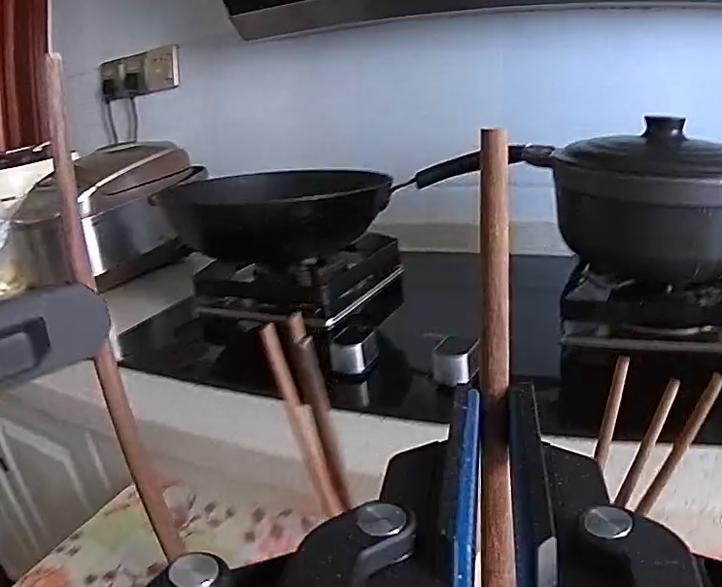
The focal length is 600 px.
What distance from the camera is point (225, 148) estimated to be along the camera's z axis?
1.151m

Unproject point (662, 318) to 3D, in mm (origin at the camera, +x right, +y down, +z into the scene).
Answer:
(281, 26, 514)

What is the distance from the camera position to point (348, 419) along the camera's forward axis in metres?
0.503

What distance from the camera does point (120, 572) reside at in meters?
0.469

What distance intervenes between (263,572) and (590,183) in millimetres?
506

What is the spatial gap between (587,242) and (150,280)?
0.723 meters

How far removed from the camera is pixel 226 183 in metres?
0.866

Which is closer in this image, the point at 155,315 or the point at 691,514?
the point at 691,514

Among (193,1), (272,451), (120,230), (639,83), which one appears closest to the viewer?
(272,451)

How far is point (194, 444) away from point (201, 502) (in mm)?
76

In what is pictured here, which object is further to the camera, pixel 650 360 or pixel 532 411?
pixel 650 360

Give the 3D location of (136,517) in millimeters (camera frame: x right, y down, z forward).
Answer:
(-233, 220, 542)

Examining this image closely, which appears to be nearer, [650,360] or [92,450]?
[650,360]

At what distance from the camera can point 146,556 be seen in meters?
0.488

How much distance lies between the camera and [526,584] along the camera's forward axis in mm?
74

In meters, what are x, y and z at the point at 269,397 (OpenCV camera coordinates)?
(-0.087, 0.097, 0.554)

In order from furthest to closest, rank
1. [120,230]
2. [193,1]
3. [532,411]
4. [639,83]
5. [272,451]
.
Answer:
[193,1], [120,230], [639,83], [272,451], [532,411]

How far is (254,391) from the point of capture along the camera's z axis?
0.564 meters

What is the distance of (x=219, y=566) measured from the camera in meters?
0.075

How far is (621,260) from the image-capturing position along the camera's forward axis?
52.1 centimetres

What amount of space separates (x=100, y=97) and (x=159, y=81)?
0.227m

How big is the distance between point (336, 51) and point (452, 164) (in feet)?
1.309

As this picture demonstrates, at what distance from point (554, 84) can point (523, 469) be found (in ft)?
2.805
